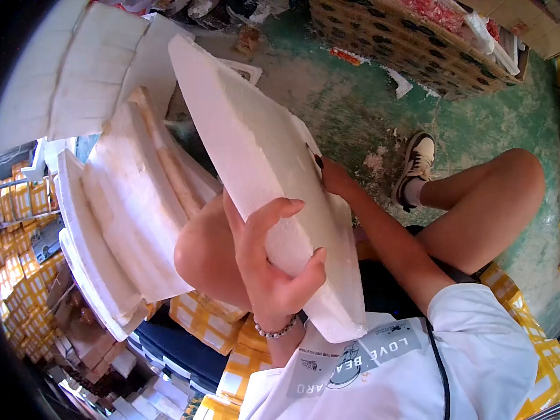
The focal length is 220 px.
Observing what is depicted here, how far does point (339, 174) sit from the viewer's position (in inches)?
20.73

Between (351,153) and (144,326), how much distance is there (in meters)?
1.514

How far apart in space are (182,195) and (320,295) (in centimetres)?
46.1

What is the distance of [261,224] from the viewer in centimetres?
17.9

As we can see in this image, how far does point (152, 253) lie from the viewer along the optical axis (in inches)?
21.78

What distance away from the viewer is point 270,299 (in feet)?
0.645

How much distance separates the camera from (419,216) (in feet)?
2.257

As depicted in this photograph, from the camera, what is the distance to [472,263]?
0.286m

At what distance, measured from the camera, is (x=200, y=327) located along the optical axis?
106.6 centimetres

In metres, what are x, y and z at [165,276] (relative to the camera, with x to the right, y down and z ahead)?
(-0.356, 0.198, 0.569)

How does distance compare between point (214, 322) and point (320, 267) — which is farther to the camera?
point (214, 322)

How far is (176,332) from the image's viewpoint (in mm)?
1142

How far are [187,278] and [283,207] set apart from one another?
0.859 ft

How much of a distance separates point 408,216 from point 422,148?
27.1 cm

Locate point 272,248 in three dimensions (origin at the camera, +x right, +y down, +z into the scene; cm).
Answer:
(-0.8, 3.7, 20.5)

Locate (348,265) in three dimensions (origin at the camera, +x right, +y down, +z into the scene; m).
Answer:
(0.123, 0.101, 0.368)

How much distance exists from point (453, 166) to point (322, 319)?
0.760 metres

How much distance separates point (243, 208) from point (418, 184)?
57.1 cm

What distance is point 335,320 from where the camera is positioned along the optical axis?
0.213 meters
